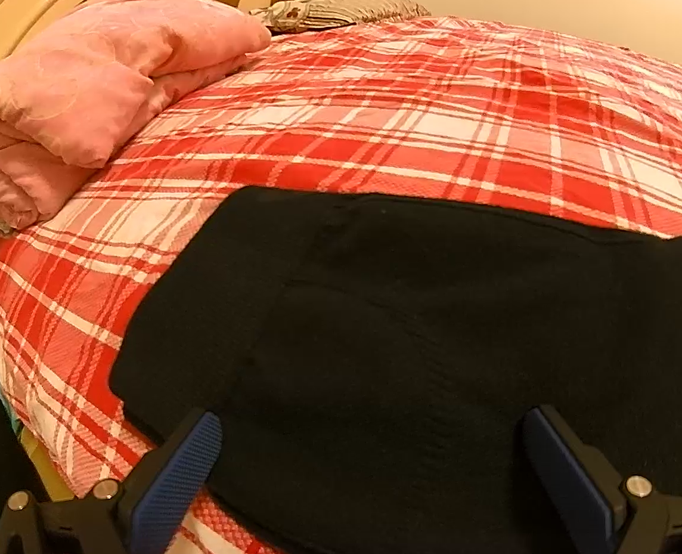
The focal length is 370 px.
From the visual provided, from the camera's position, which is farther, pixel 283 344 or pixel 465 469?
pixel 283 344

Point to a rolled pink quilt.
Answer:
[80,96]

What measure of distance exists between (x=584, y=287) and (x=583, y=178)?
0.10 metres

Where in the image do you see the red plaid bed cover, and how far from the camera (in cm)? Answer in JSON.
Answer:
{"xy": [439, 126], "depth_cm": 23.7}

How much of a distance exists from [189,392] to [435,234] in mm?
103

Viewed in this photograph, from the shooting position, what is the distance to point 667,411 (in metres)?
0.07

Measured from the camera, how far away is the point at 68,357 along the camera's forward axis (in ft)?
0.54

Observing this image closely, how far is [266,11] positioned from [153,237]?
103.3 centimetres

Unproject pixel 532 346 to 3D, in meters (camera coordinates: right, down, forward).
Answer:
(0.059, 0.021, 0.100)

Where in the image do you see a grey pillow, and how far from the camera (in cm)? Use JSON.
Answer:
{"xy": [337, 9], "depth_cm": 81.7}

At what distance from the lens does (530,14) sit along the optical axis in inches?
48.59

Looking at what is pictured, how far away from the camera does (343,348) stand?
4.28 inches

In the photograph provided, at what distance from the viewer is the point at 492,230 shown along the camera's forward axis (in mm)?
129

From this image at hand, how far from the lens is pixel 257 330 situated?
11.7cm

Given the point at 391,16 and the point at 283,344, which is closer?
the point at 283,344

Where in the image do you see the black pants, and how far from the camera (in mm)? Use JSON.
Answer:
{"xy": [439, 352], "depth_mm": 105}

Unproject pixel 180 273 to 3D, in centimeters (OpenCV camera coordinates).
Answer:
(-6.3, -0.2, 13.3)

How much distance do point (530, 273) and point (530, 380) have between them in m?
0.04

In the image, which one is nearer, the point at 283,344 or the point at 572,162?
the point at 283,344

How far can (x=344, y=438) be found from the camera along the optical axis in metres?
0.09

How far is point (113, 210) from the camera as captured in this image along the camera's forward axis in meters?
0.24
